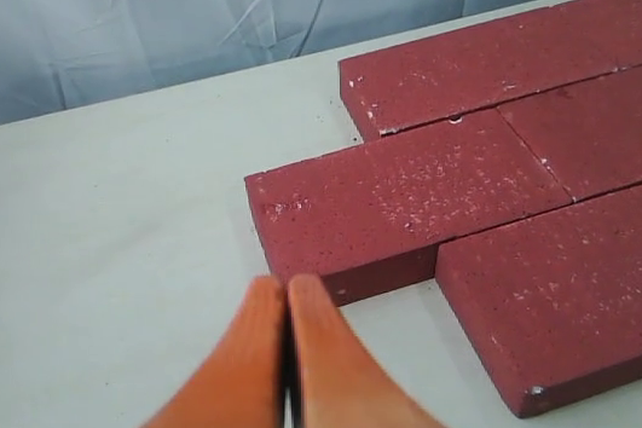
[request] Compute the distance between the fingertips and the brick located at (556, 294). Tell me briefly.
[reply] About 0.352m.
